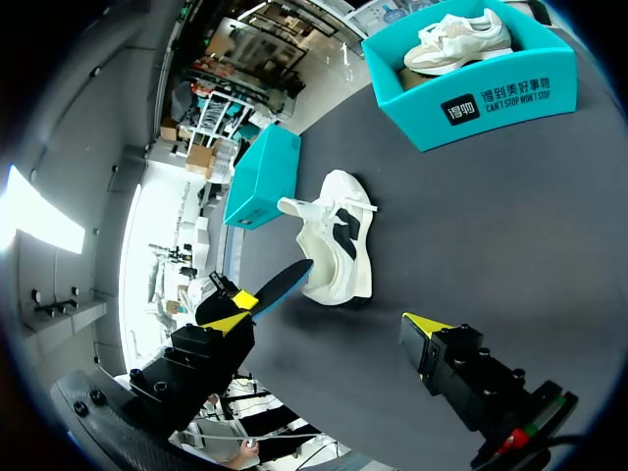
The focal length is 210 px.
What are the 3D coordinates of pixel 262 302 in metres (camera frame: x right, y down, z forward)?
(-0.098, 0.092, 0.291)

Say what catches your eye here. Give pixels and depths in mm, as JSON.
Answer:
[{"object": "white shoe", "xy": [339, 250], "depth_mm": 347}]

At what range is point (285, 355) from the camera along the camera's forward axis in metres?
0.554

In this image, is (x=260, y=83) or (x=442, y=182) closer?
(x=442, y=182)

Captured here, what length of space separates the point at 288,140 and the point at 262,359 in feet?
2.672

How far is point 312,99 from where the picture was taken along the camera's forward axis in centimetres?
245.3

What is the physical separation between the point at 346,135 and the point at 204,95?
10.927 feet

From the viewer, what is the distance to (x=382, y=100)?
0.803ft

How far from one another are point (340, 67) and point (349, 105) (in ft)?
8.529

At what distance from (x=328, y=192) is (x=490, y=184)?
0.312m

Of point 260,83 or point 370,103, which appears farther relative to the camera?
point 260,83

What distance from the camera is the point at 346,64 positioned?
6.596 ft

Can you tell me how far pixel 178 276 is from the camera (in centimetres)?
324.8

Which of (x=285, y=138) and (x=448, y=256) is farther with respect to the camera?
(x=285, y=138)

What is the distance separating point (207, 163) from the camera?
2.355 m

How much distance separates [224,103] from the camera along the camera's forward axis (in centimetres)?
250.5

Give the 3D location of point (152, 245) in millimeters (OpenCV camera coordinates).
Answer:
(-1480, 35, 1278)

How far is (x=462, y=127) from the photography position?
0.245 m
